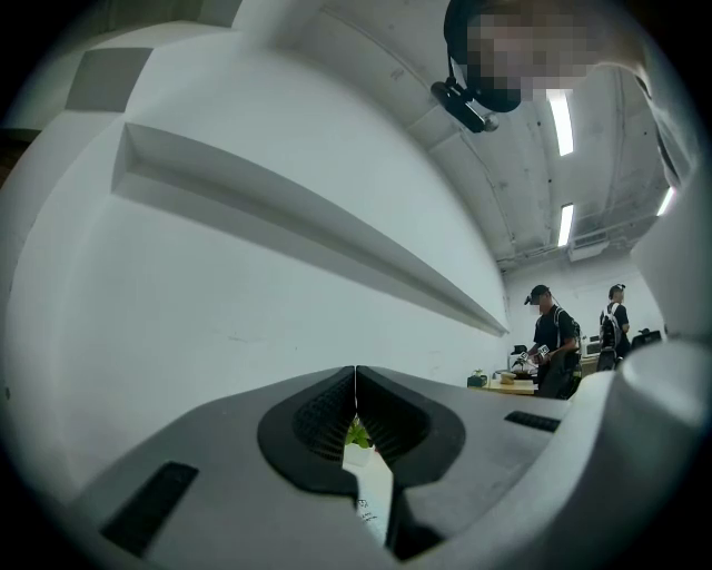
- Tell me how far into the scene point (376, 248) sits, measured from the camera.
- It's 72.4 cm away.
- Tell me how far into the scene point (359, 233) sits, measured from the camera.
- It's 62.8 cm away.
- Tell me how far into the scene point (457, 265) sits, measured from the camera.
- It's 112.2 cm away.
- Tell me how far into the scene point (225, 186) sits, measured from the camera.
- It's 42.3 cm away.
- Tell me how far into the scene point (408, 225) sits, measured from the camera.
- It's 76.2 cm away.
